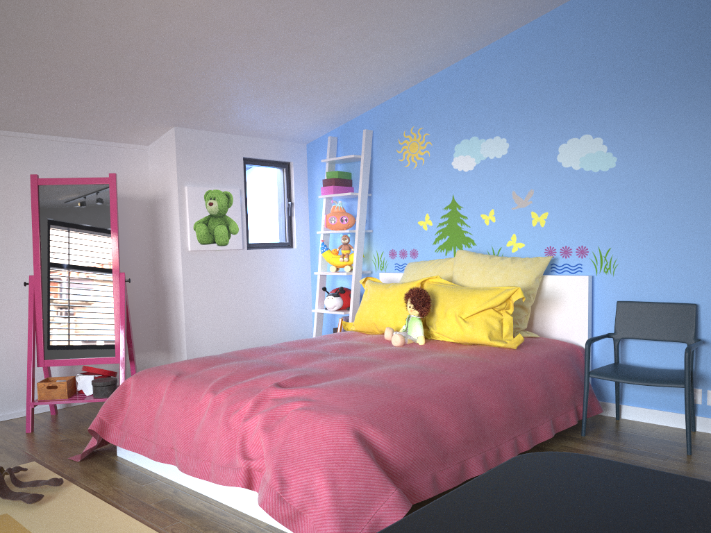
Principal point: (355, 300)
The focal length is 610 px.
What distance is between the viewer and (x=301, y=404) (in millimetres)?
2266

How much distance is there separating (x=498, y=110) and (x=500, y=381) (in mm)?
1886

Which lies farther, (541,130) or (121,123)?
(121,123)

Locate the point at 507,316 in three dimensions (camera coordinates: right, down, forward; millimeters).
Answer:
(811, 88, 3271)

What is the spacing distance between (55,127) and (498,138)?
2.75 metres

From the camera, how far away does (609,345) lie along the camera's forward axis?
3491 millimetres

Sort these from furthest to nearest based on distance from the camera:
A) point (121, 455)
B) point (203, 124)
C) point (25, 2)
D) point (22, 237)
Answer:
point (203, 124) > point (22, 237) > point (121, 455) > point (25, 2)

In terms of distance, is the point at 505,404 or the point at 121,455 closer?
the point at 505,404

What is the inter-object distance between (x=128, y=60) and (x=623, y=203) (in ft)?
9.02

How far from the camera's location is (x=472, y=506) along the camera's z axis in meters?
0.63

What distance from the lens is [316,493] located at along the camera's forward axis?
196cm

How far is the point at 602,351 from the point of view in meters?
3.52

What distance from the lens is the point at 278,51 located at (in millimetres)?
3404

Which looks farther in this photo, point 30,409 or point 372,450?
point 30,409

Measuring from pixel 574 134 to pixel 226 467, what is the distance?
2.65 meters

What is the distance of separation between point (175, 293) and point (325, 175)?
144cm

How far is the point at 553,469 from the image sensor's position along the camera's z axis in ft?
2.37

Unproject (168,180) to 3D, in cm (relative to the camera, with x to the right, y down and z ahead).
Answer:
(-129, -83, 425)

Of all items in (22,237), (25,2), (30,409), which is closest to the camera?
(25,2)

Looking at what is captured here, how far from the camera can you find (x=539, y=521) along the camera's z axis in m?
0.59

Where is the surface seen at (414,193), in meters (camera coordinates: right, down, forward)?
(0.42, -0.75, 4.33)

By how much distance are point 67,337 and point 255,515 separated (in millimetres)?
1977

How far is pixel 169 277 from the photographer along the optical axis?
14.3 feet
